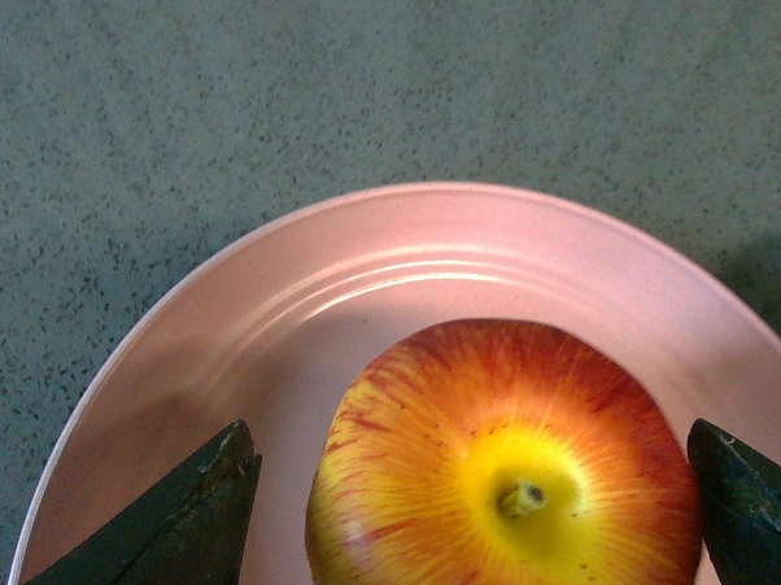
Hey, is the hand aimed at the plate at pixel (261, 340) to within about 0.03 metres? no
What's the distance to the plate from the camera position (m)? Measured from the camera, the plate is 0.150 metres away.
In the left-right direction, how far is the apple from the fingers (m)? The lateral move that lines the hand up with the apple is 0.005 metres to the right.
In this picture, how far from the camera is the apple (m)? The apple is at a depth of 0.083 metres.
